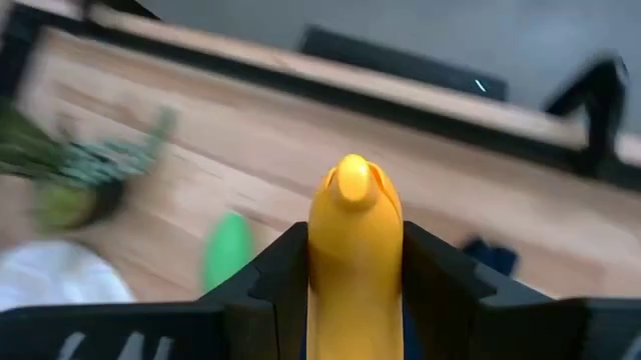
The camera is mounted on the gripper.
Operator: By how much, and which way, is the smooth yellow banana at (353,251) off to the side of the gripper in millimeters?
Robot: left 3
